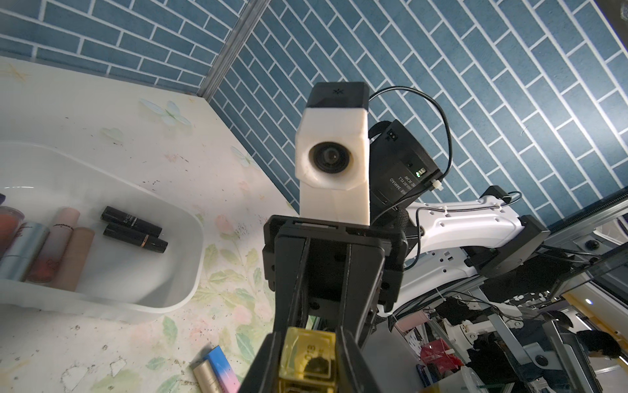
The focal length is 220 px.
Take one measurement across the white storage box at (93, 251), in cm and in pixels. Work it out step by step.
Real size ≈ 16.8 cm
Opposite edges: (84, 314), (105, 172)
Size in the image = √((105 − 84)² + (314 − 172)²) = 144 px
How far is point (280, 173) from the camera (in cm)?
78.2
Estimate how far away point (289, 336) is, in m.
0.085
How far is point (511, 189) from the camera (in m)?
0.591
